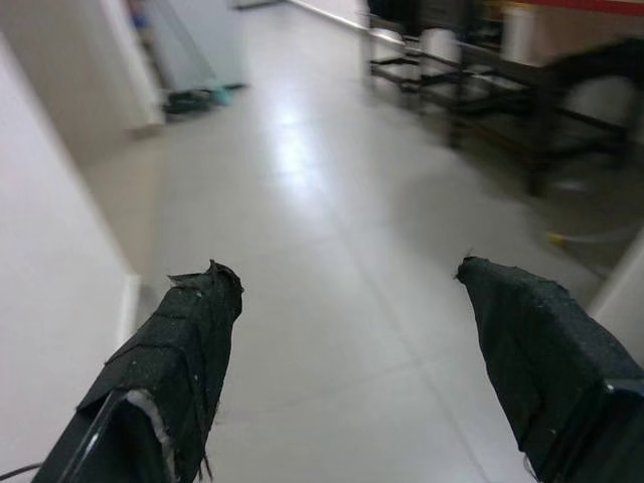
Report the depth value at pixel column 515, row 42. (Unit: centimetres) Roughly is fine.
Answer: 120cm.
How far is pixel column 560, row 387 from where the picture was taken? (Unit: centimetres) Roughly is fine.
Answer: 7cm.
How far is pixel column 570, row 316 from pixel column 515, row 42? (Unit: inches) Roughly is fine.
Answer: 54in.
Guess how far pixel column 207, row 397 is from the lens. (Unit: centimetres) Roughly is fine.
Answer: 8cm.
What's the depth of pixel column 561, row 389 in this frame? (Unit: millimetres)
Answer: 69mm.
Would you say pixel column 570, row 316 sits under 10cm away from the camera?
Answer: Yes.
